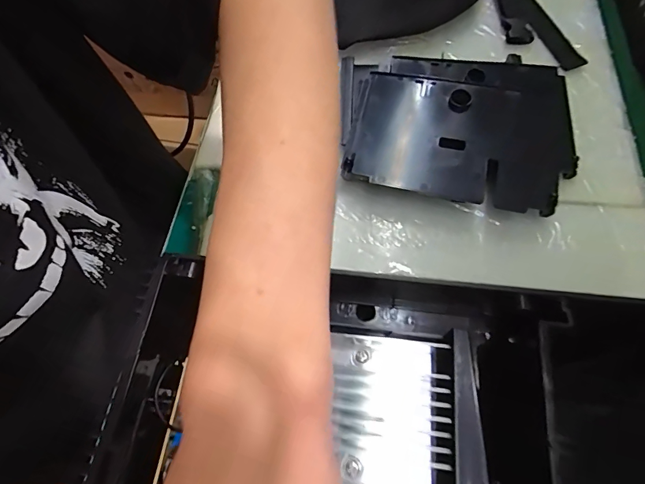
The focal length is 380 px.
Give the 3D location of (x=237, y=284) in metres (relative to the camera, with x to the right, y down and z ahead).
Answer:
(-0.030, 0.015, 0.134)

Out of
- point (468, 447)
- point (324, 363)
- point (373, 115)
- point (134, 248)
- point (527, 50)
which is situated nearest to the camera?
point (324, 363)

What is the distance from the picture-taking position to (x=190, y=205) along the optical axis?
0.371 metres

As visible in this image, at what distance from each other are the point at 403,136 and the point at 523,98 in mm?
122

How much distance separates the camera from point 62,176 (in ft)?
0.828

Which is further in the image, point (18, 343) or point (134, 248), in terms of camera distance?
point (134, 248)

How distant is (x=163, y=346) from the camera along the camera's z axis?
0.670 feet

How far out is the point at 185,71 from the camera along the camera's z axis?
216 millimetres

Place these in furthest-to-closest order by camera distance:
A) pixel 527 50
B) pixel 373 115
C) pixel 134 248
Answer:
pixel 527 50 > pixel 373 115 > pixel 134 248

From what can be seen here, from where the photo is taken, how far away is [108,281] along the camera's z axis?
319 mm

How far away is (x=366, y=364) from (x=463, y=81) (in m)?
0.291

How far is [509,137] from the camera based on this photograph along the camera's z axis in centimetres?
33.3

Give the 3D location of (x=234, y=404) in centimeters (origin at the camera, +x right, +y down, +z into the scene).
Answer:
(-2.8, 5.1, 11.9)

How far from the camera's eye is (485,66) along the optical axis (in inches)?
14.60

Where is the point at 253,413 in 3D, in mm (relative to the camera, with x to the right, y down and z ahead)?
(-22, 53, 118)

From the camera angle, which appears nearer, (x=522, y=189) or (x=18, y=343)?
(x=18, y=343)

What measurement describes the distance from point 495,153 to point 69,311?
0.361 m

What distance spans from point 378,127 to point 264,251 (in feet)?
0.789

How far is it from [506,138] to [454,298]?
7.78 inches

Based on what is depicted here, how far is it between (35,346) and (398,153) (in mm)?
310

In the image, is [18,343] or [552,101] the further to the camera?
[552,101]

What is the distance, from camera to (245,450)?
0.376 feet

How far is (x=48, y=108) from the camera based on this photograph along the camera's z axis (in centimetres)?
21.5
